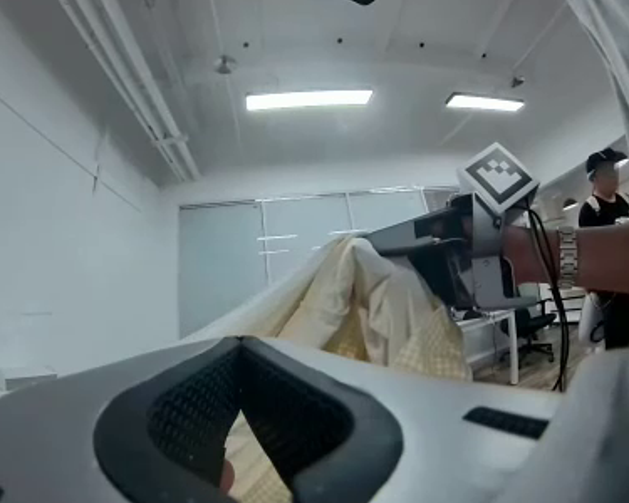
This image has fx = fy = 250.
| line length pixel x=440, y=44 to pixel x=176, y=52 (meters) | 3.203 |
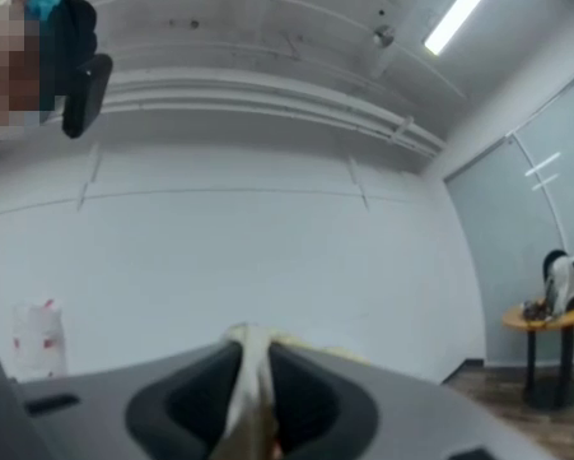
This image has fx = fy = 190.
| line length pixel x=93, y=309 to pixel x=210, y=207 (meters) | 1.083 |
